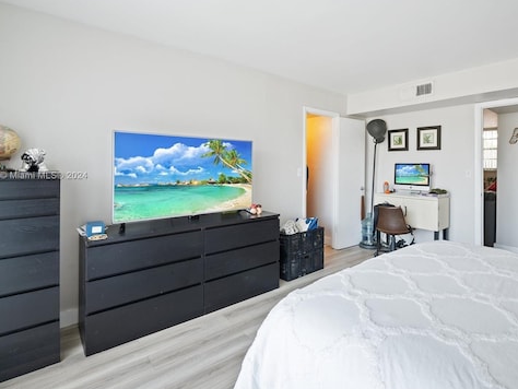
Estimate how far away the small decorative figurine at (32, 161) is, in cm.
188.6
